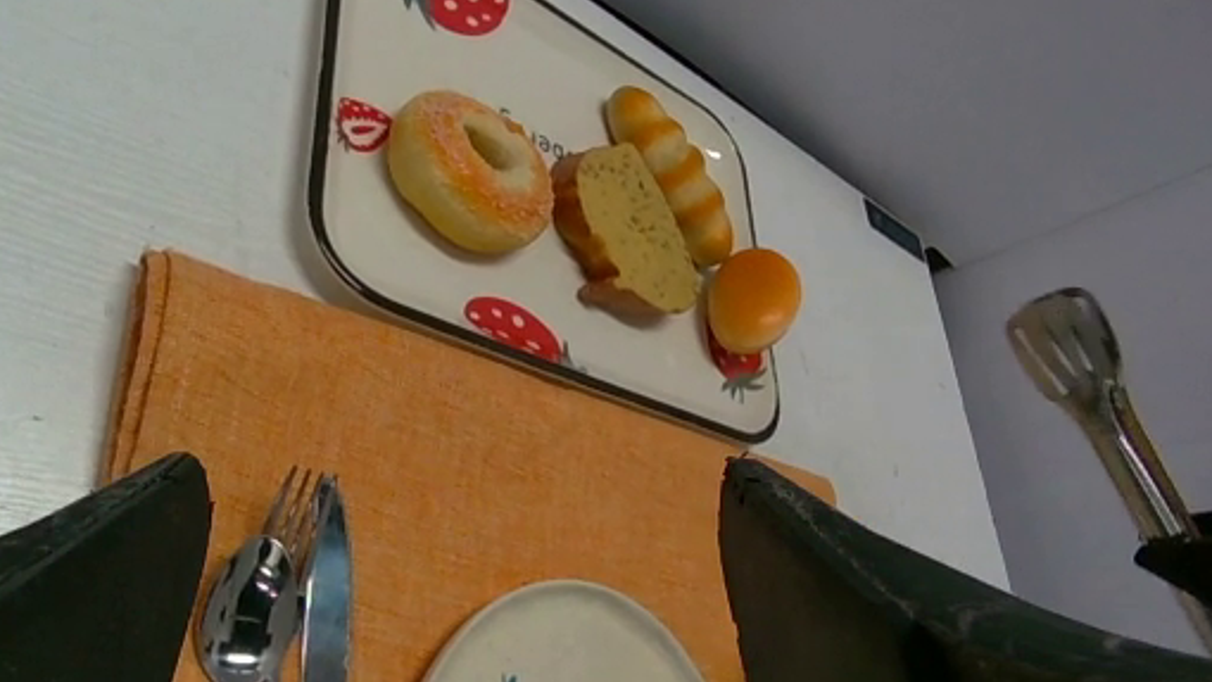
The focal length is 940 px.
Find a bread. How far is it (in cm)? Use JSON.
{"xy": [614, 219], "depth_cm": 54.9}
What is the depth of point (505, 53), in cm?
57.0
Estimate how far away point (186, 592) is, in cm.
13.9
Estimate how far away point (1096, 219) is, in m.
0.883
